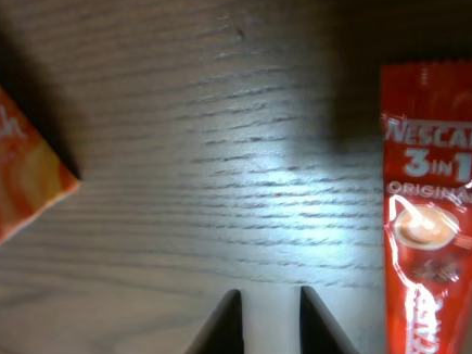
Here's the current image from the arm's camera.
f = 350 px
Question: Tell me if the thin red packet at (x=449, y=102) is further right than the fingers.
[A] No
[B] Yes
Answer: B

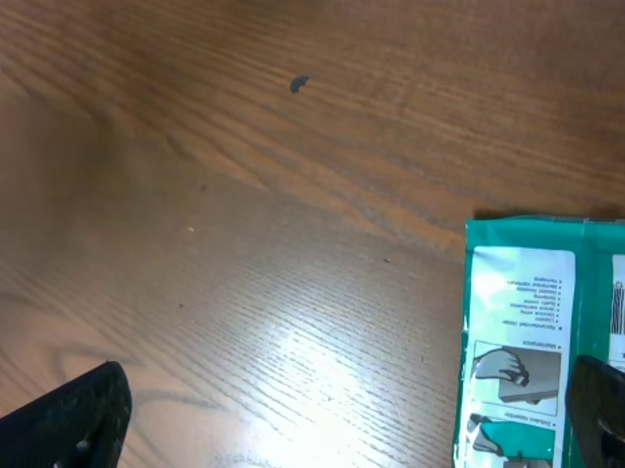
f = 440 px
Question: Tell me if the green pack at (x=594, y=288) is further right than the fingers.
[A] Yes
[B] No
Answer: A

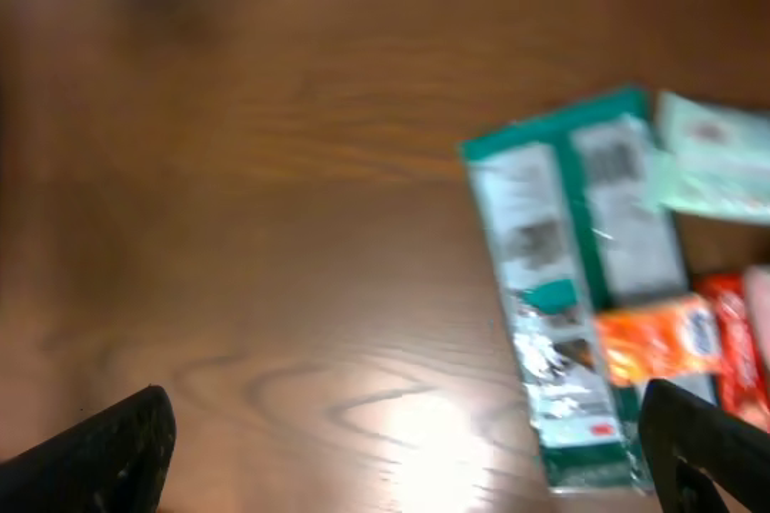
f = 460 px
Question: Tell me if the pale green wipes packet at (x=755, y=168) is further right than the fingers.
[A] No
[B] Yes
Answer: B

